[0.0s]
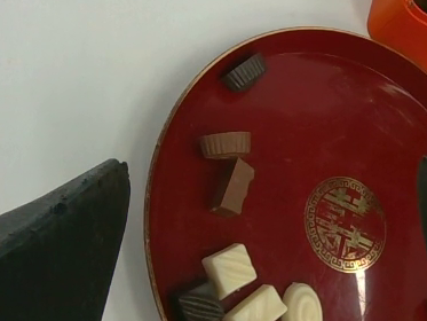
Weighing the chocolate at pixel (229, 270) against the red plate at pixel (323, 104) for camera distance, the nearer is the chocolate.
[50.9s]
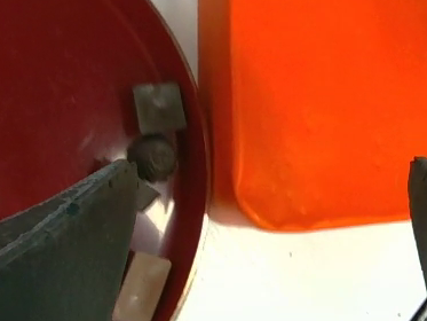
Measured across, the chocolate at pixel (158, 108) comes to 2.6 centimeters.
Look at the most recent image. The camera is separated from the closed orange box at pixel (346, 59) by 29.7 centimeters.
